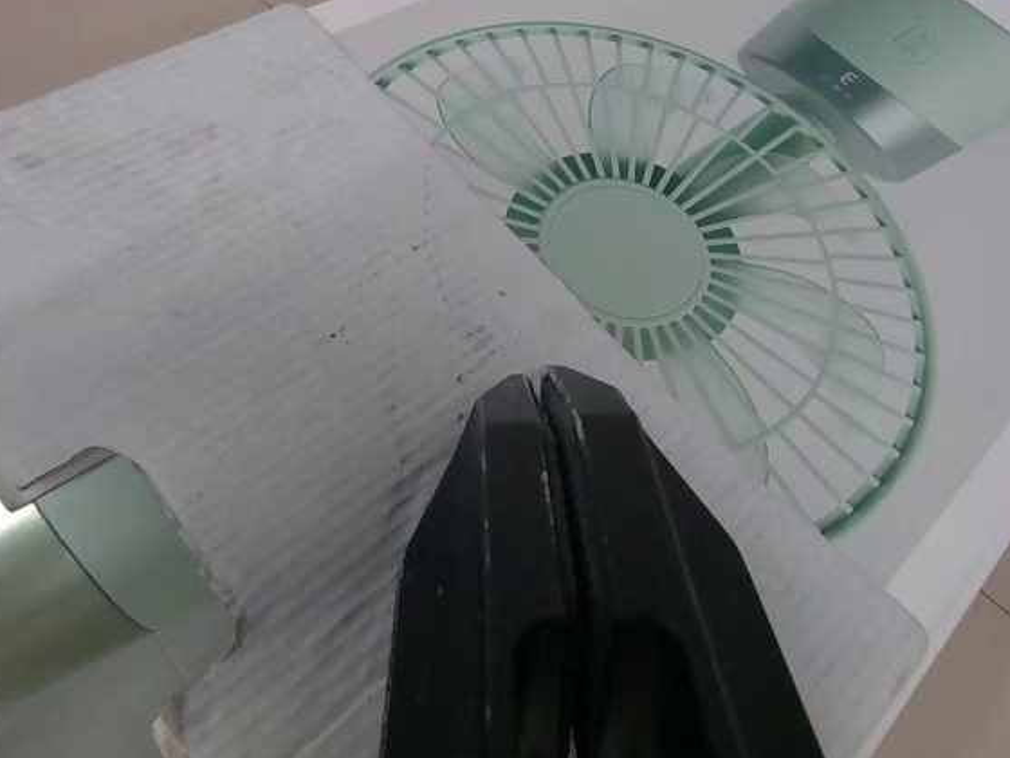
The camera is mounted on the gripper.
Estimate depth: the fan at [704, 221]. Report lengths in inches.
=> 4.9 inches
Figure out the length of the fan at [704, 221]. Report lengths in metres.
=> 0.104 metres
